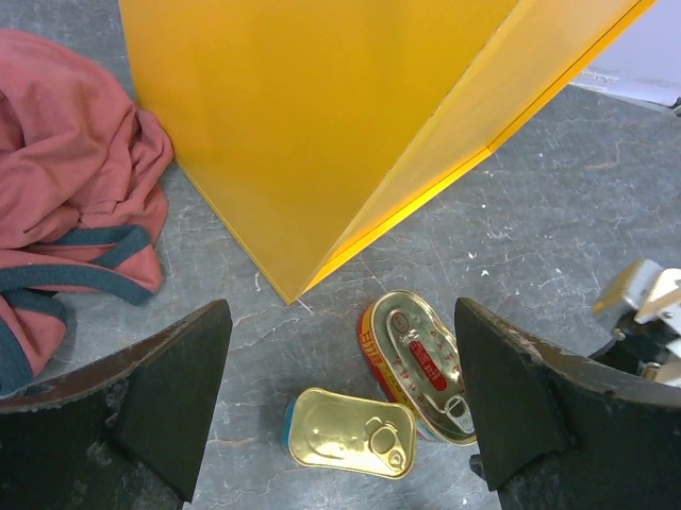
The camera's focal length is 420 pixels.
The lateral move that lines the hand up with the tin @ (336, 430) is 0.005 meters left.
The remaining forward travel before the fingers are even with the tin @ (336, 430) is 0.016 meters.
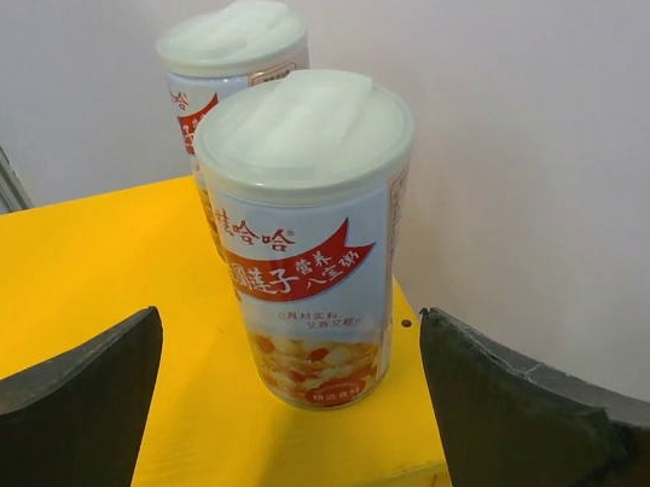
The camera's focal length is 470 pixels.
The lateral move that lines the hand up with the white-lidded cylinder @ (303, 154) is 0.004 meters right.
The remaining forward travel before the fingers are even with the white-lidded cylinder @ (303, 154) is 0.022 meters.
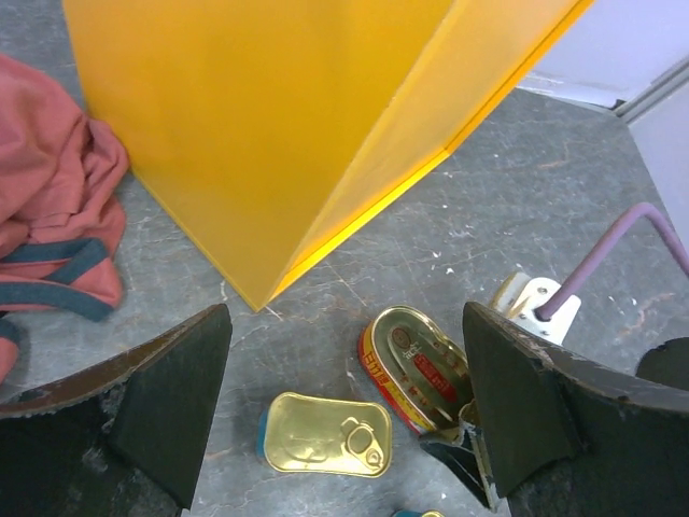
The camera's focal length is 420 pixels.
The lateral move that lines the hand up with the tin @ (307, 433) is 0.030 meters left.
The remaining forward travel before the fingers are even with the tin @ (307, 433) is 0.018 meters.
